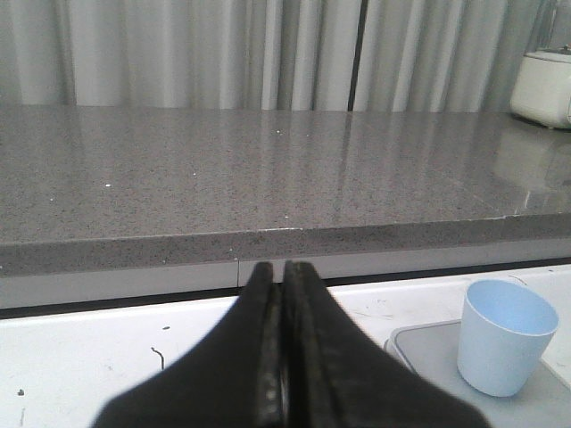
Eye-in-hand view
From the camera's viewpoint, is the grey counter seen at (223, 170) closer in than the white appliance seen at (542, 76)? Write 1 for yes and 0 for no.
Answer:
1
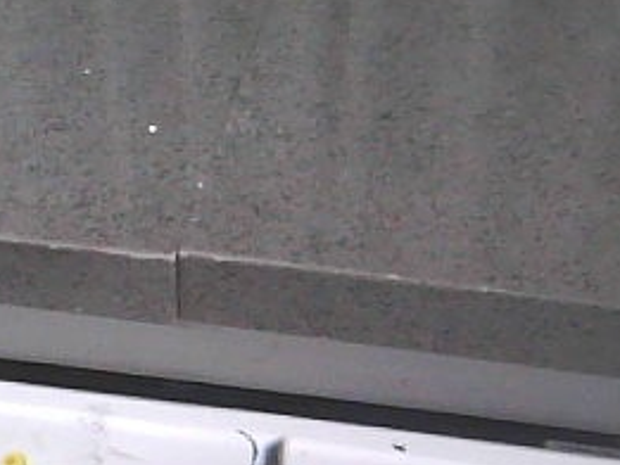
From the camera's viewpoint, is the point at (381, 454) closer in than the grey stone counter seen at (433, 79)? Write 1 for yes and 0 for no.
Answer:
1
